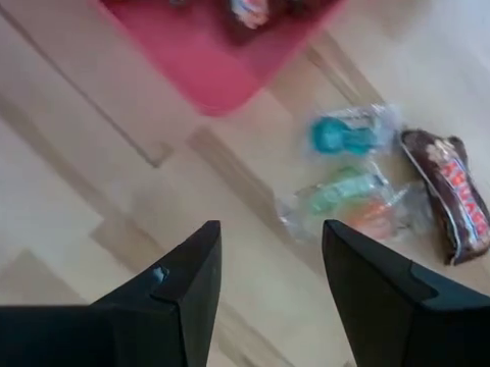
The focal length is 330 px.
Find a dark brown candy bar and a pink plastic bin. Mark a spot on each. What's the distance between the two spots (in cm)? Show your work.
Dark brown candy bar: pixel (436, 153), depth ≈ 21.5 cm
Pink plastic bin: pixel (217, 70), depth ≈ 21.7 cm
Offset across the image ≈ 15.2 cm
Depth offset = 21.7 − 21.5 = 0.2 cm
Distance = √(offset across the image² + depth offset²) = √(15.2² + 0.2²) = 15.2 cm
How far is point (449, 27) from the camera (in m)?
0.237
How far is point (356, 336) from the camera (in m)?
0.085
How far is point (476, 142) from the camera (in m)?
0.241
